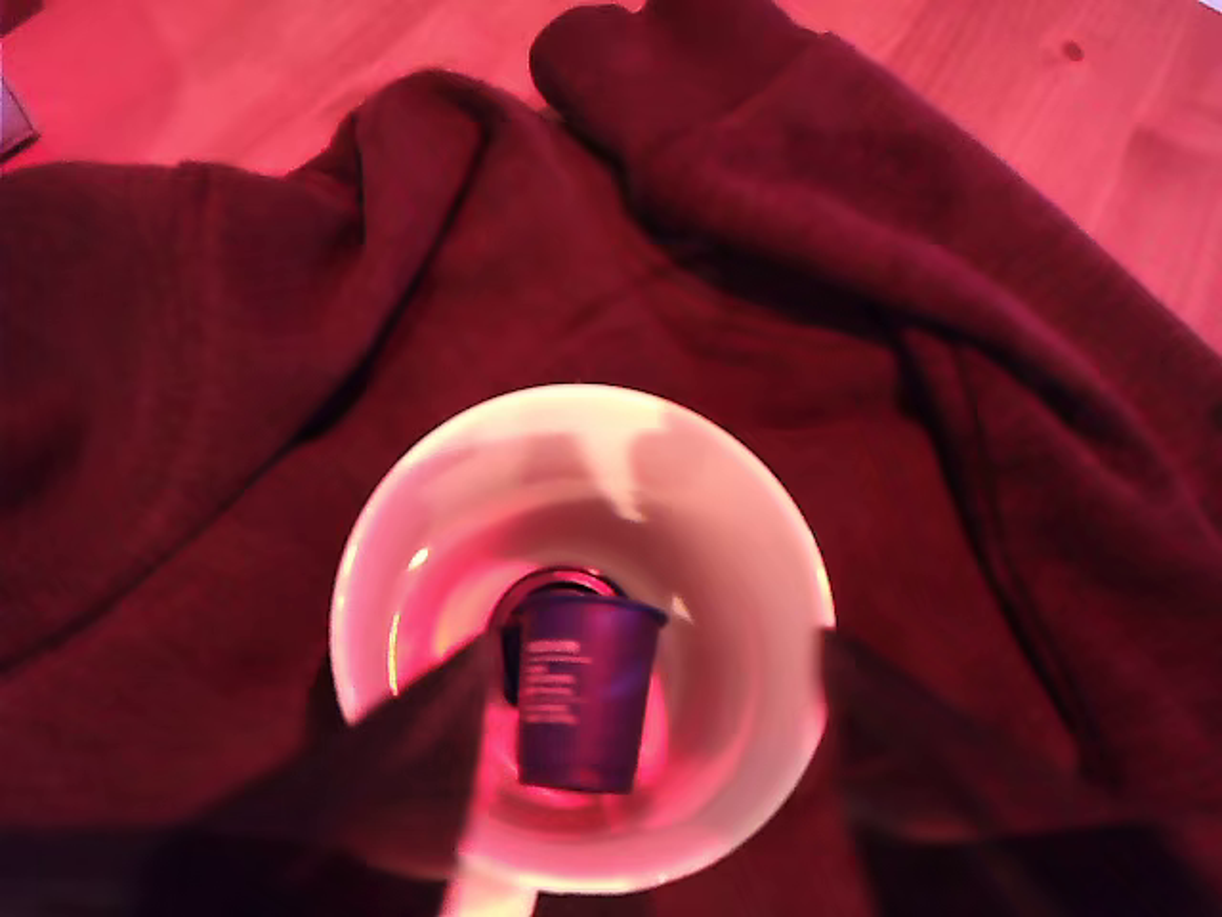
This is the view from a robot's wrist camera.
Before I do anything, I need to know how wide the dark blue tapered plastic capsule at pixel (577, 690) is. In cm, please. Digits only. 2.7
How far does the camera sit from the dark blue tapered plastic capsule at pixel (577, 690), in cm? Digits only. 17.2
